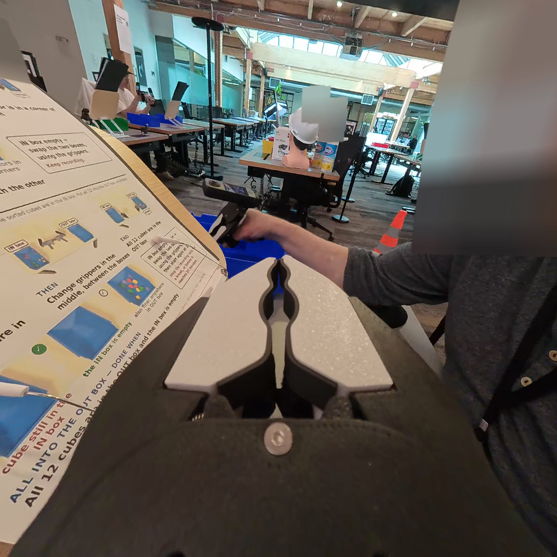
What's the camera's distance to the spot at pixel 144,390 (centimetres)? 6.2 centimetres
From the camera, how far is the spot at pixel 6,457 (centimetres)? 11.6 centimetres
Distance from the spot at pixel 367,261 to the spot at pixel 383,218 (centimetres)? 351.5 centimetres
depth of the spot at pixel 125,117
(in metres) 2.758 metres
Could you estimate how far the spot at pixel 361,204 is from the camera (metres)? 4.104 metres
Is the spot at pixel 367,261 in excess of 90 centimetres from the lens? no
